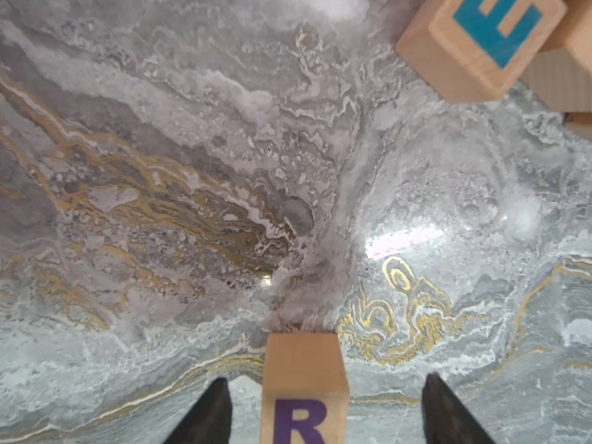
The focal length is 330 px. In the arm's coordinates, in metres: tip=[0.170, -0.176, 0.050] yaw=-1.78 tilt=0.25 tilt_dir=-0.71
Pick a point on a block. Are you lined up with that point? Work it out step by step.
Block: pixel (307, 394)
Where the gripper would land: (316, 311)
Error right in the image ~ -0.005 m
Error up in the image ~ -0.010 m
Image right, in the arm's axes = (cos(yaw), sin(yaw)) = (cos(-1.78), sin(-1.78)) = (-0.208, -0.978)
Image up, in the arm's axes = (-sin(yaw), cos(yaw)) = (0.978, -0.208)
Move = error right * image right + error up * image up = -0.005 * (-0.208, -0.978) + (-0.010) * (0.978, -0.208) = (-0.009, 0.007) m
Goal = tip + move = (0.170, -0.176) + (-0.009, 0.007) = (0.161, -0.169) m
Length of the move = sqrt((-0.009)**2 + 0.007**2) = 0.011 m
Lined up (within 0.02 m)? 0.011 < 0.02, so yes
